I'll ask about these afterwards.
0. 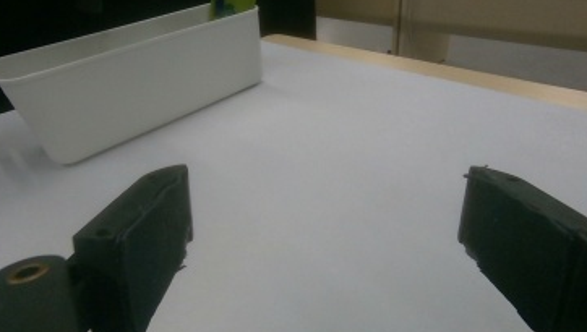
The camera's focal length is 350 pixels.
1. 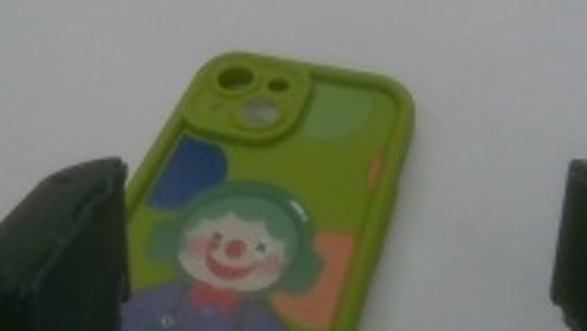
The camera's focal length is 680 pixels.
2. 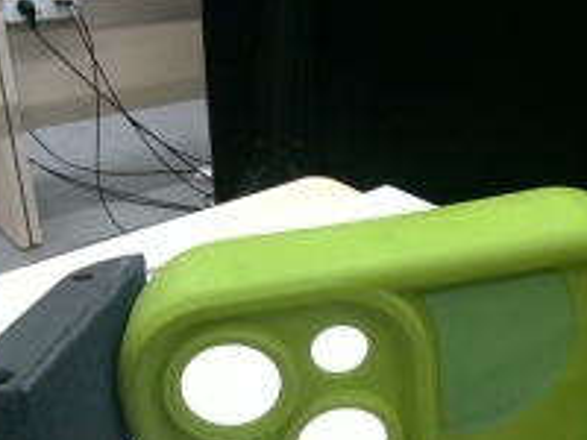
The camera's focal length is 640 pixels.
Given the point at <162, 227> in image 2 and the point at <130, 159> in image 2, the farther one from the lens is the point at <130, 159> in image 2.
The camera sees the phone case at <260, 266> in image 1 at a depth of 181 mm.
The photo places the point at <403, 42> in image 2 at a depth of 1277 mm.
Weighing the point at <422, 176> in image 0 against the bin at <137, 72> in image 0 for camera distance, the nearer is the point at <422, 176> in image 0.
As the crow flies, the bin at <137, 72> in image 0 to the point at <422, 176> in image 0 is 283 mm.
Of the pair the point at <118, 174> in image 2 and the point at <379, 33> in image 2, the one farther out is the point at <118, 174> in image 2.
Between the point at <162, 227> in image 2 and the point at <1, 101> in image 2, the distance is 1212 mm.
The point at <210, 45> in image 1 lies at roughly 262 mm from the camera.
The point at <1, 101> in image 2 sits 1598 mm from the camera.
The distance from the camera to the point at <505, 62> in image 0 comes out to 1746 mm.
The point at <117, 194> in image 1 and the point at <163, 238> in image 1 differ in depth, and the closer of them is the point at <117, 194> in image 1.
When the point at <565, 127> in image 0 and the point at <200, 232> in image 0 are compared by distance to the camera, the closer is the point at <200, 232> in image 0.
